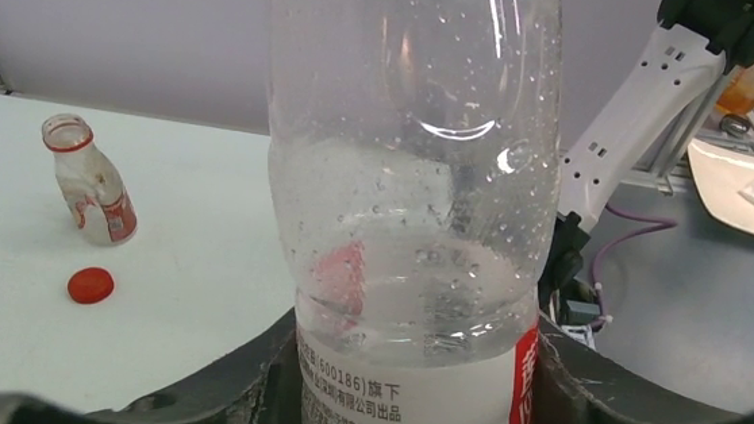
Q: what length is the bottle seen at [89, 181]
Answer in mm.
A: 145
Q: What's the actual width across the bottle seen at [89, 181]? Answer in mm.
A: 58
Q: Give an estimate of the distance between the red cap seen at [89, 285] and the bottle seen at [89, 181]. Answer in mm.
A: 105
